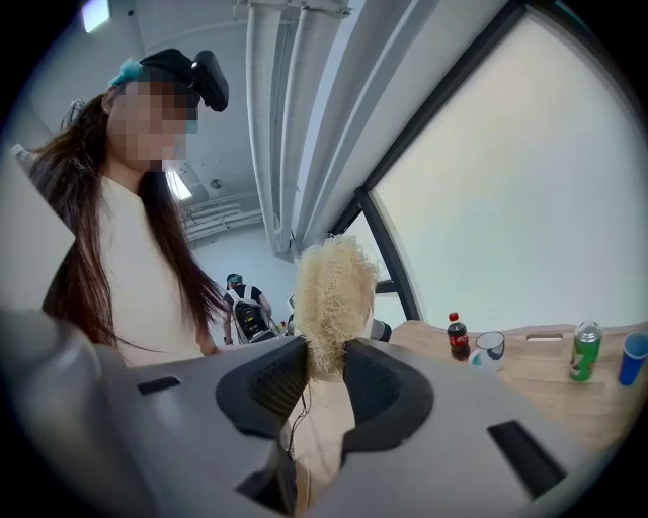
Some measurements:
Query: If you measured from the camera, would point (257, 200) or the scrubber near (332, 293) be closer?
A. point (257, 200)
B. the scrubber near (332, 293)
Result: B
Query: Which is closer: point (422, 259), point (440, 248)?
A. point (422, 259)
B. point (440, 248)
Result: B
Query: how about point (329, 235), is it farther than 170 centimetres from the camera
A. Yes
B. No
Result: A
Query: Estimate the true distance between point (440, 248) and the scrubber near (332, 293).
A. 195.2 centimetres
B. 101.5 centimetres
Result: B
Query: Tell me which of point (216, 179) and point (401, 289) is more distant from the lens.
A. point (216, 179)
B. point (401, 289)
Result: A
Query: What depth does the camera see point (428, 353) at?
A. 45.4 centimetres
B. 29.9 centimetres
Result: A
